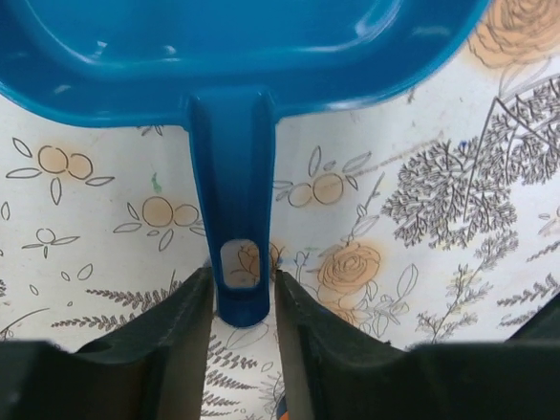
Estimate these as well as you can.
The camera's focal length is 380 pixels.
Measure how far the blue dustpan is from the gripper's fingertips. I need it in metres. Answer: My estimate: 0.078 metres.
